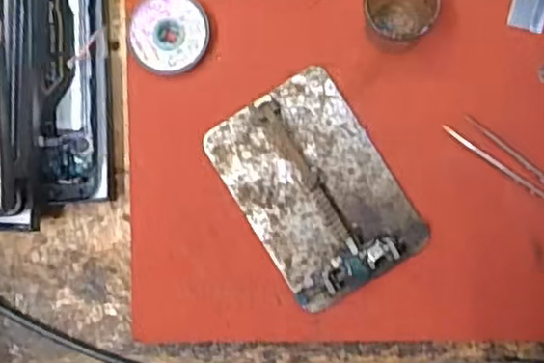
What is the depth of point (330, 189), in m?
0.369
